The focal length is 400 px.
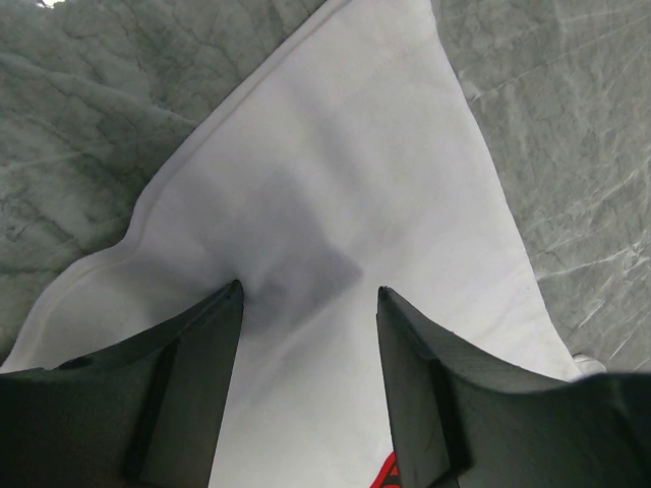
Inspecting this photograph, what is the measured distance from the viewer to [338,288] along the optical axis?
17.7cm

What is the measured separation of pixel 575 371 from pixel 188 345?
366mm

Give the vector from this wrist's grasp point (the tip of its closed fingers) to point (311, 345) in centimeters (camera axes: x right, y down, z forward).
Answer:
(0.0, 2.8, 3.4)

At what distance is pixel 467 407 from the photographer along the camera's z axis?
5.6 cm

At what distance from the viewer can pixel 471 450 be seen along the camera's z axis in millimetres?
60

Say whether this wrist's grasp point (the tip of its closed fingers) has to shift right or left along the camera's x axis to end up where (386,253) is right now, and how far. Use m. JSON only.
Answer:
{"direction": "right", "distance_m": 0.034}

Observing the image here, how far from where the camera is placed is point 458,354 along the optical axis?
85mm

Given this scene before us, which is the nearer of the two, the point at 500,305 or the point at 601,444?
the point at 601,444

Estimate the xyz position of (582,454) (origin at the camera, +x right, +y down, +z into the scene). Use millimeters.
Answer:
(24, 20, 37)

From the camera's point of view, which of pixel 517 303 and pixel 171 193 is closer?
pixel 171 193

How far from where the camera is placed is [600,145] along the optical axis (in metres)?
0.232

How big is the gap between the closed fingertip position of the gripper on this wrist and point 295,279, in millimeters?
17

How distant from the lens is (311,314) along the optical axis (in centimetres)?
17.6

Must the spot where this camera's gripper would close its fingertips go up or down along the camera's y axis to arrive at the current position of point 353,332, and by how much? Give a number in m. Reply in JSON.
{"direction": "down", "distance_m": 0.024}

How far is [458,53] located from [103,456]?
0.566ft

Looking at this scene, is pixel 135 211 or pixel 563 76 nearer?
pixel 135 211

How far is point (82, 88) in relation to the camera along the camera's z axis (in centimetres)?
10.6

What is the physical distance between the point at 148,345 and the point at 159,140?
6.5 centimetres

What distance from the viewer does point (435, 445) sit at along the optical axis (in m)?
0.071

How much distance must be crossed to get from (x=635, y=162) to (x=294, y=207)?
9.58 inches

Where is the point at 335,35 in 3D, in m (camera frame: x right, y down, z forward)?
(0.004, -0.071, 0.133)

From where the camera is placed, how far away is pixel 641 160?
0.856ft

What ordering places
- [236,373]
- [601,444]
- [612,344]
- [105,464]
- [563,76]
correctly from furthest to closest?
1. [612,344]
2. [563,76]
3. [236,373]
4. [105,464]
5. [601,444]

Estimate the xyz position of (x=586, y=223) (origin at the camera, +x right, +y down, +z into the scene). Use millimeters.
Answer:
(172, -15, 258)

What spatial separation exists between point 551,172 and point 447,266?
8.2 cm

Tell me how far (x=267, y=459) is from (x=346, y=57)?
187 millimetres

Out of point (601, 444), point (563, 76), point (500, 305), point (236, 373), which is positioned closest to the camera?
point (601, 444)
